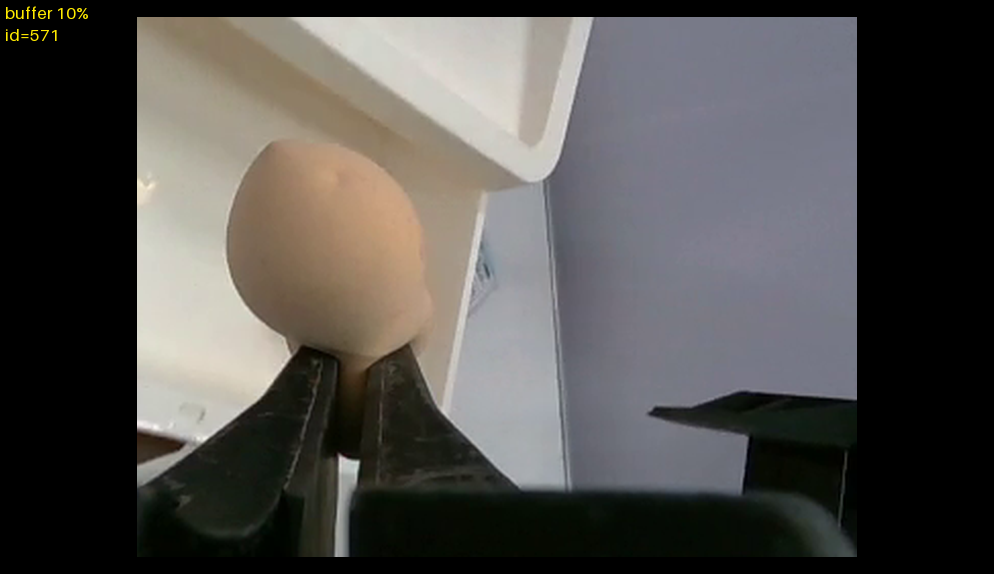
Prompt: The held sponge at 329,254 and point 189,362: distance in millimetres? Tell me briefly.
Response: Just about 200 mm.

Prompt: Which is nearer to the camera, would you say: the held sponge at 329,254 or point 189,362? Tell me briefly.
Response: Going with the held sponge at 329,254.

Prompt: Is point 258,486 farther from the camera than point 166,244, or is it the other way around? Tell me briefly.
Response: Looks like point 166,244.

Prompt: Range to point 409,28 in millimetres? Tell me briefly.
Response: About 300 mm from the camera.

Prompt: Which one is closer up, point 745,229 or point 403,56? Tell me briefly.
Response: Point 403,56 is in front.

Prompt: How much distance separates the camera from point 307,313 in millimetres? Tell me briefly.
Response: Maybe 129 mm.

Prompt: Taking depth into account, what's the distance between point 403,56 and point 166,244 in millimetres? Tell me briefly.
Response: My estimate is 115 mm.

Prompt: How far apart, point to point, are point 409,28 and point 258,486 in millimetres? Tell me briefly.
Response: I get 251 mm.

